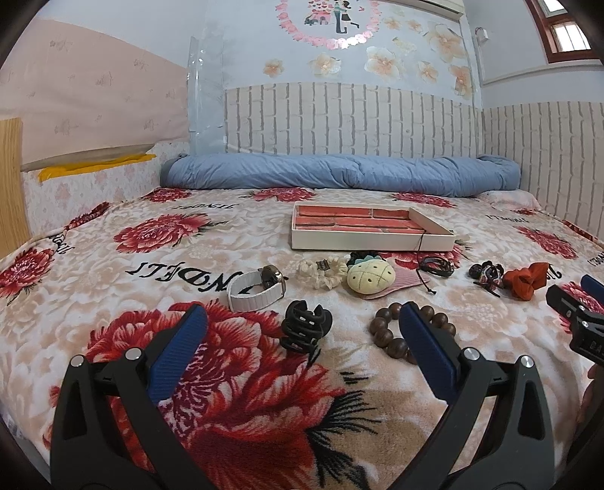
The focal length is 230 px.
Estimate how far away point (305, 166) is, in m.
1.016
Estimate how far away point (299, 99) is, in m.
1.259
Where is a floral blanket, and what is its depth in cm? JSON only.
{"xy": [113, 264], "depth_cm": 33.5}
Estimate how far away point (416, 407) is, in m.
0.125
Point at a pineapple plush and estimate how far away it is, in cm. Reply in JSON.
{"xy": [369, 279], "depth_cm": 26.9}
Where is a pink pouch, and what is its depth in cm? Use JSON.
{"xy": [411, 281], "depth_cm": 29.1}
